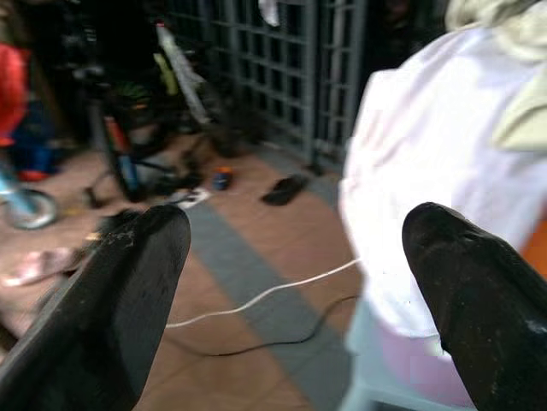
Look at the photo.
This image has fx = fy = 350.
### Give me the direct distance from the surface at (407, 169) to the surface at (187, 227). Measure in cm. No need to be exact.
34 centimeters

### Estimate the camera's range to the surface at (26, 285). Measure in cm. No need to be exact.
115 centimeters

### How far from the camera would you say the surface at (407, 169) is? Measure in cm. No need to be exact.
39 centimeters

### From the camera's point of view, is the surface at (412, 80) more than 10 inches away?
yes

